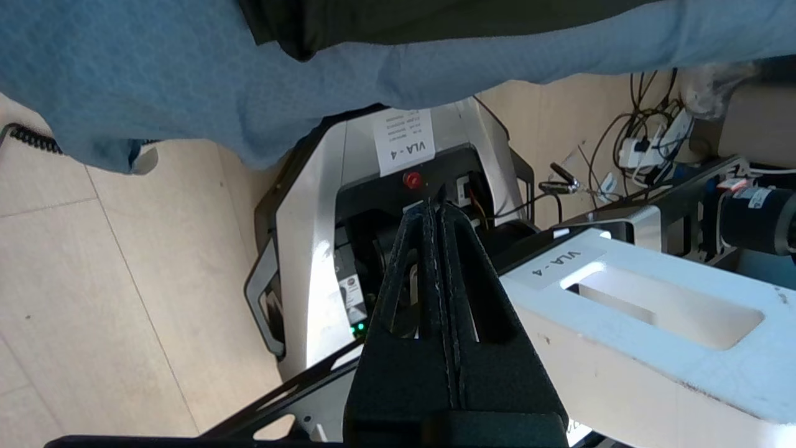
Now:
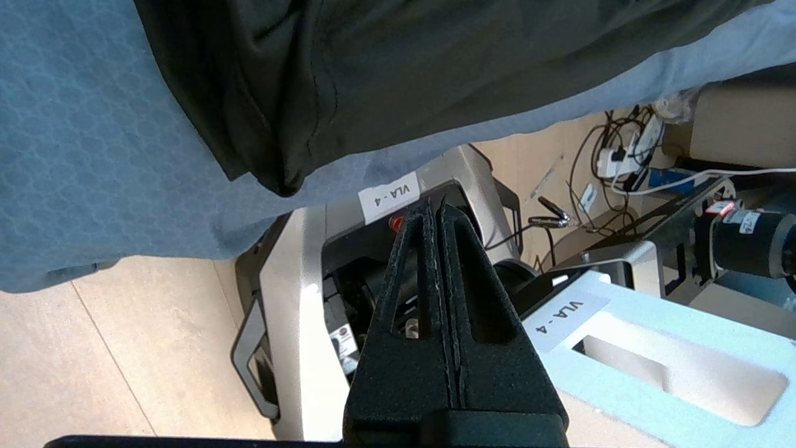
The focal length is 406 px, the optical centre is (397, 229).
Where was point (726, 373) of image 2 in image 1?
[708, 315]
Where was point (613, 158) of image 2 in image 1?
[636, 148]
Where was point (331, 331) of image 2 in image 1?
[340, 279]
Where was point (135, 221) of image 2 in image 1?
[173, 81]
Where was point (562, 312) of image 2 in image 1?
[559, 260]
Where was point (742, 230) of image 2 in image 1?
[751, 205]
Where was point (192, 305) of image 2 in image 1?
[211, 247]
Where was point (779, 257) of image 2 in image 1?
[785, 233]
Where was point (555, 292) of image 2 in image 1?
[555, 243]
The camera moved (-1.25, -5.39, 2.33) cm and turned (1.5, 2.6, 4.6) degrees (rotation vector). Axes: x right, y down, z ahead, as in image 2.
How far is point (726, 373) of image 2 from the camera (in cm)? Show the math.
Same point in image 1: (708, 315)
Lens distortion: small
Corrected for the turn = (708, 315) rotated by (-1.5, -2.6, -4.6) degrees = (687, 299)
Shift in y = 299 - 373 = -74 px
Pixels from centre = 299 - 229 = 70 px
Depth = (focal length * move down - pixels from centre * move ahead) / shift = (406 * (-5.39) - 70 * 2.33) / (-74) = (-2188.34 - 163.1) / (-74) = -2351.44 / (-74) = 31.8 cm
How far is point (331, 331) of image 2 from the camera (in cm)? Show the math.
Same point in image 1: (340, 279)
Lens distortion: small
Corrected for the turn = (340, 279) rotated by (-1.5, -2.6, -4.6) degrees = (326, 295)
Shift in y = 295 - 331 = -36 px
Pixels from centre = 295 - 229 = 66 px
Depth = (focal length * move down - pixels from centre * move ahead) / shift = (406 * (-5.39) - 66 * 2.33) / (-36) = (-2188.34 - 153.78) / (-36) = -2342.12 / (-36) = 65.1 cm
